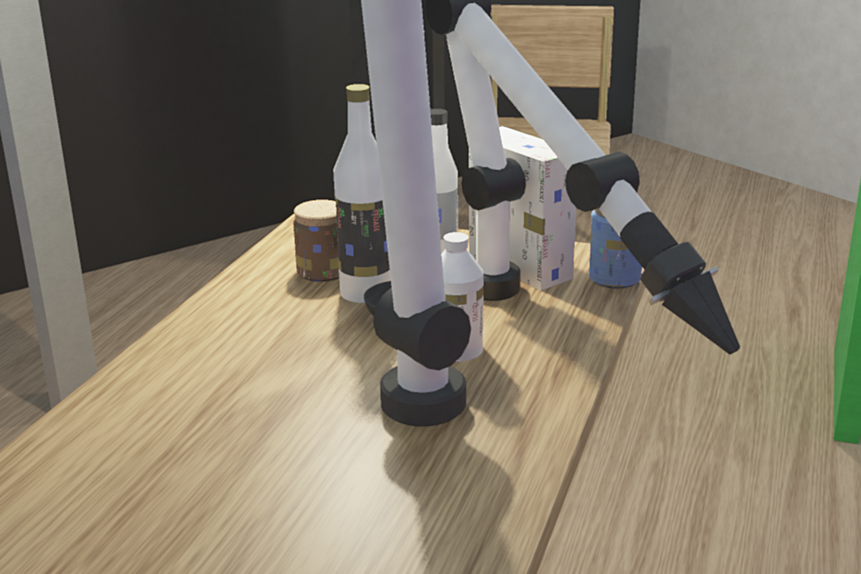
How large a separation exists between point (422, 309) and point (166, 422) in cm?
33.1

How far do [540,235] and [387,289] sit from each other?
0.230 meters

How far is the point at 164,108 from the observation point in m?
3.826

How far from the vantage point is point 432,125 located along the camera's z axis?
63.53 inches

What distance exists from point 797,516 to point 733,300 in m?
1.157

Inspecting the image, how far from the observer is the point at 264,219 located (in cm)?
421.5

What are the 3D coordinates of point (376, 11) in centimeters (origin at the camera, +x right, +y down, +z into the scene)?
(-5.3, -26.8, 107.1)

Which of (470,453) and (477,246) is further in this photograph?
(477,246)

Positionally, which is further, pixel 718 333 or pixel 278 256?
pixel 278 256

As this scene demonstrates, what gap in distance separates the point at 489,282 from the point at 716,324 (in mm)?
389

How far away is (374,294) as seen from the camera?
153.1cm

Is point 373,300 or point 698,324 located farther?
point 373,300

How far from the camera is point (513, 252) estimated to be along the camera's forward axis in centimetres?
162.0

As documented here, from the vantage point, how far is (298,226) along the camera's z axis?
160.9 centimetres

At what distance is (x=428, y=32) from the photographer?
138.32 inches

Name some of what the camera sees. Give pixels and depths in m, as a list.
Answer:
- jar (316,240): 1.602 m

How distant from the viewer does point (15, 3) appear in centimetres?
258.9

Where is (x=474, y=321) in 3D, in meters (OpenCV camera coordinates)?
(0.056, 0.043, 1.390)
